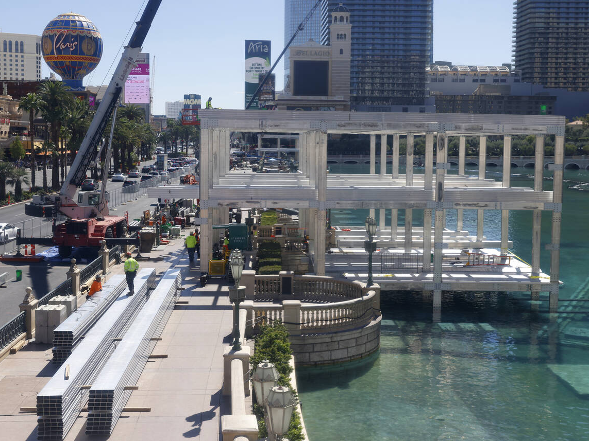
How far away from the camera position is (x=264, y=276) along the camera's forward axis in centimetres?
2750

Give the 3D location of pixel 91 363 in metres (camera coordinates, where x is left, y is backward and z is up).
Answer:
(4.75, -16.22, -3.34)

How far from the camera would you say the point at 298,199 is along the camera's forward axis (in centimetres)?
3173

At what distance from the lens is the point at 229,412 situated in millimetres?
15797

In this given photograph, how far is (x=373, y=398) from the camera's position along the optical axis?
22577 mm

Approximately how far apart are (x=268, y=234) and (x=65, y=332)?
2183 cm

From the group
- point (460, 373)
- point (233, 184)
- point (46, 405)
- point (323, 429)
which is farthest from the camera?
point (233, 184)

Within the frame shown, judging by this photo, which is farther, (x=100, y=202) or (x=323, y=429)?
(x=100, y=202)

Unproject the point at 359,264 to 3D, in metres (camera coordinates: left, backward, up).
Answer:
(-3.30, -35.25, -2.25)

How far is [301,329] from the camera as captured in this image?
76.5 ft

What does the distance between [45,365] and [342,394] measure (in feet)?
30.5

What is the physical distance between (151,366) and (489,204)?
18793 mm

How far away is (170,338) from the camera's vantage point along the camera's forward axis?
2178 cm

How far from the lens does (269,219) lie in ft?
135

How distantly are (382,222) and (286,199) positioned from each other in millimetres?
16659

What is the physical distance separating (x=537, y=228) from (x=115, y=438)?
25077 mm

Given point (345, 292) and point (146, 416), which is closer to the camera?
point (146, 416)

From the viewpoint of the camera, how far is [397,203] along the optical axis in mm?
32092

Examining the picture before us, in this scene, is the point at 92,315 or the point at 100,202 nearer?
the point at 92,315

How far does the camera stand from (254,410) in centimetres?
1551

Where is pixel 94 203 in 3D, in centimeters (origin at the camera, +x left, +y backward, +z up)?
(1250, -4335, 106)

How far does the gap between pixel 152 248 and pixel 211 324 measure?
62.3 feet

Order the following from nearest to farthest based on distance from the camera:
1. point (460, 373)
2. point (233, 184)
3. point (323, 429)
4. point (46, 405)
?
point (46, 405)
point (323, 429)
point (460, 373)
point (233, 184)
